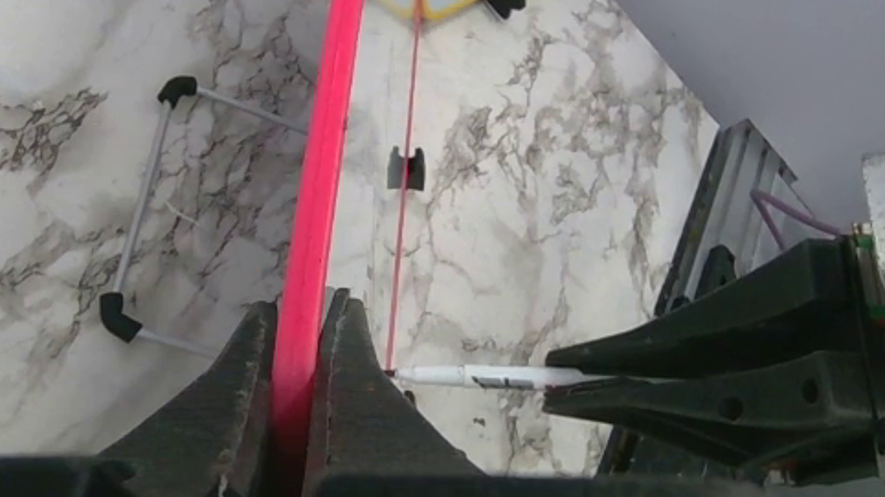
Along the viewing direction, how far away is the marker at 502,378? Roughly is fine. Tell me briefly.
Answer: About 33 cm from the camera.
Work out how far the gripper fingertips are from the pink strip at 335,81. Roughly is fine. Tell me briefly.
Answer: approx 4 cm
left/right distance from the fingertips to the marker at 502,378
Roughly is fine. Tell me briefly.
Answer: Should be 8 cm right.
